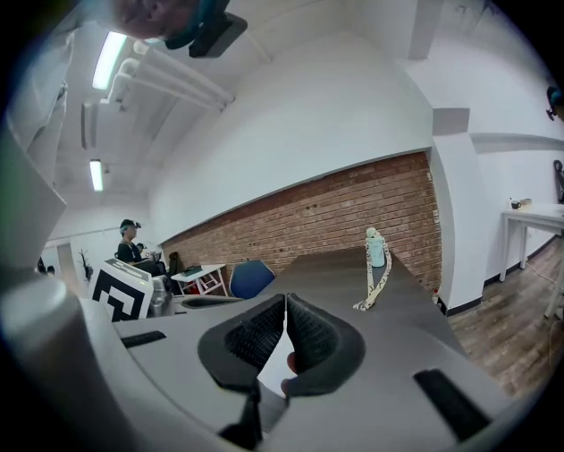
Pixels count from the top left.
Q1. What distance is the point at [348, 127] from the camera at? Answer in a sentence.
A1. Its depth is about 91 cm.

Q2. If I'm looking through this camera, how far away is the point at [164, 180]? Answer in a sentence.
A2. It's about 245 cm away.

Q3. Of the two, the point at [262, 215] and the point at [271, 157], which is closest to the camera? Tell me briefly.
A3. The point at [271, 157], I think.

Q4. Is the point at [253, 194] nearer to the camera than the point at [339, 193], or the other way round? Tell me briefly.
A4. The point at [339, 193].

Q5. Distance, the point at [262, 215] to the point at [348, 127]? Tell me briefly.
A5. 123 cm or so.

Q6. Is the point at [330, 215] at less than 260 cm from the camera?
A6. yes

